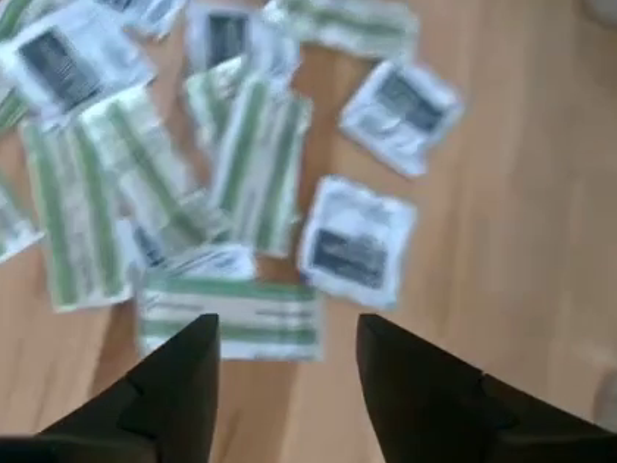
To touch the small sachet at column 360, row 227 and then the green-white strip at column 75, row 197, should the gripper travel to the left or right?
Left

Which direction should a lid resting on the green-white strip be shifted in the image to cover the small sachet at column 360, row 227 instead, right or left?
Right

